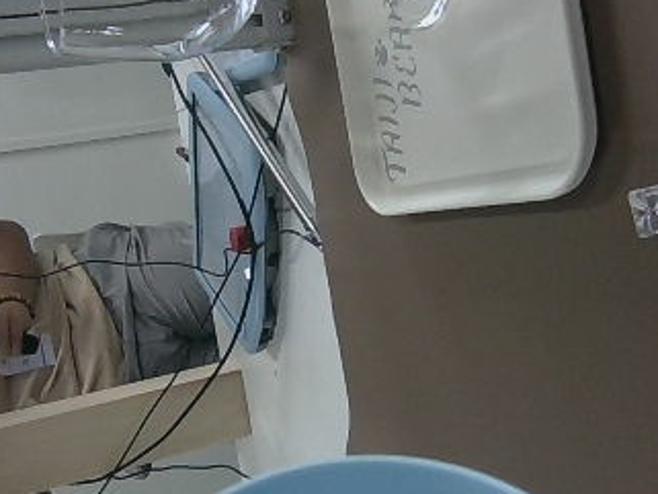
- the spot at x=466, y=78 depth (from camera) (inches): 19.2
- the spot at x=228, y=72 range from camera (inches): 40.3
- the spot at x=630, y=306-the spot at x=468, y=78 closer to camera: spot at x=630, y=306
- lens-to-spot at x=441, y=64 distance (inches): 19.9
- the spot at x=630, y=306 ↔ the spot at x=441, y=64 distance (inches): 6.7
- nearer of the spot at x=511, y=390 and the spot at x=187, y=310: spot at x=511, y=390
- the spot at x=228, y=72–the spot at x=511, y=390 distance (inches): 24.3
